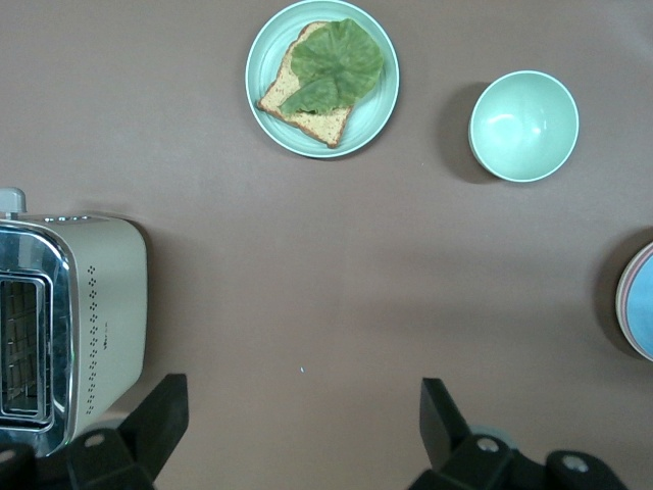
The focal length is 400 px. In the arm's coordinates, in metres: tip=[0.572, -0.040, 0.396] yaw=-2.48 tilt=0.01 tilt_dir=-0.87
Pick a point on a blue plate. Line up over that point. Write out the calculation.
Blue plate: pixel (370, 114)
Going straight down, the gripper lands at: (323, 271)
Offset right in the image ~ 0.068 m
Offset up in the image ~ 0.212 m
Image right, in the arm's axes = (cos(yaw), sin(yaw)) = (cos(-2.48), sin(-2.48)) = (-0.789, -0.614)
Image up, in the arm's axes = (-sin(yaw), cos(yaw)) = (0.614, -0.789)
Move = offset right * image right + offset up * image up = 0.068 * (-0.789, -0.614) + 0.212 * (0.614, -0.789) = (0.077, -0.209) m
Goal = tip + move = (0.572, -0.040) + (0.077, -0.209) = (0.649, -0.249) m
Distance to move = sqrt(0.077**2 + (-0.209)**2) = 0.223 m
Lined up already (within 0.02 m)? 0.223 >= 0.02, so no
